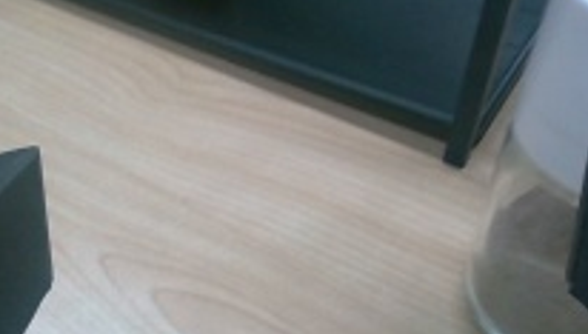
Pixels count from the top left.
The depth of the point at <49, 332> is 222 mm.
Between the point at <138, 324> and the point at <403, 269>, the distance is 104 mm.
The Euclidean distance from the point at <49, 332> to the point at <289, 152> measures 137 mm.
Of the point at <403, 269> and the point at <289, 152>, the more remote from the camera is the point at <289, 152>.
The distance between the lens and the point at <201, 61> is 371 mm.
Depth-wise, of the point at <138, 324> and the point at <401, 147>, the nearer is the point at <138, 324>.
